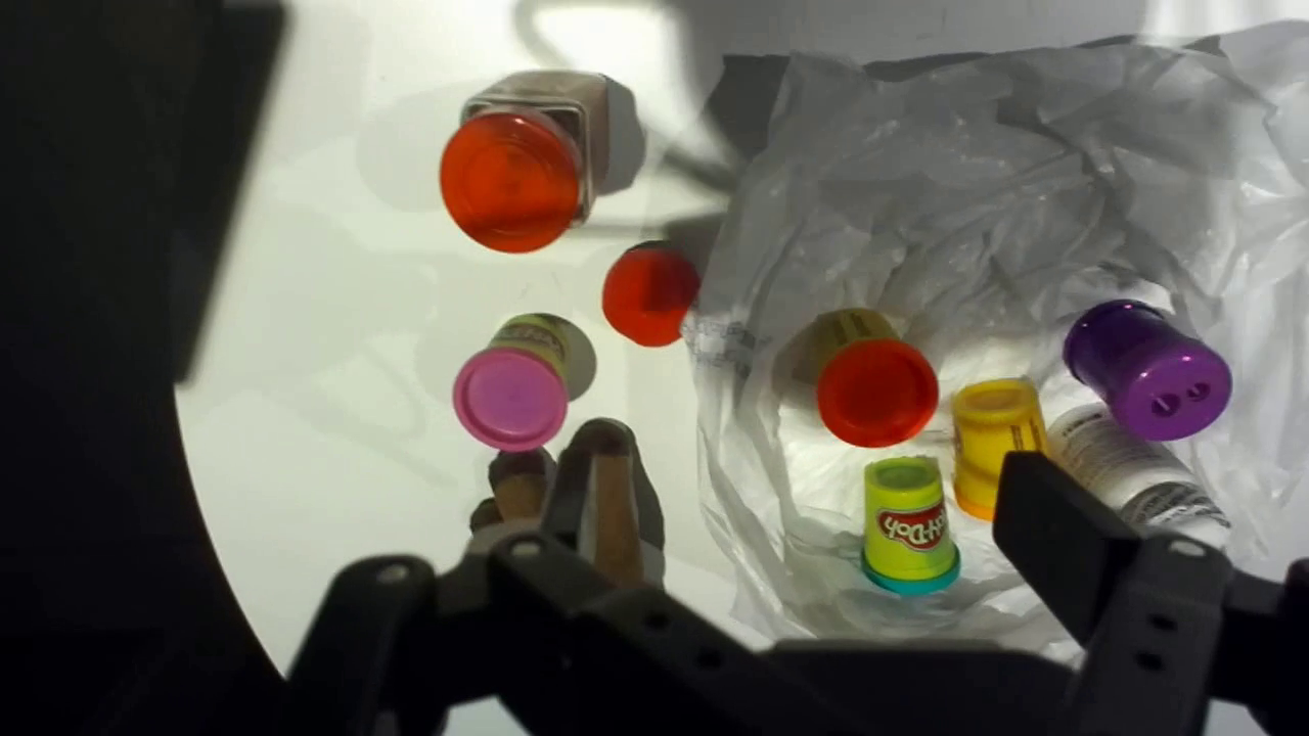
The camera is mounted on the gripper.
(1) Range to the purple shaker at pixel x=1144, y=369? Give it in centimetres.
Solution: 30.6
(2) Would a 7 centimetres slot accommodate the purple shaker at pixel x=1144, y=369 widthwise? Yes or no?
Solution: Yes.
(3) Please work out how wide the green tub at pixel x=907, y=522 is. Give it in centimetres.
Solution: 4.1
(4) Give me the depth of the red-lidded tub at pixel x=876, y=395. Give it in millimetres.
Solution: 322
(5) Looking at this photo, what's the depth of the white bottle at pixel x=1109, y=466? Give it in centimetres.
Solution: 32.9
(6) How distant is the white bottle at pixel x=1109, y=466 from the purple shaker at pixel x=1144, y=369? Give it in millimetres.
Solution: 49
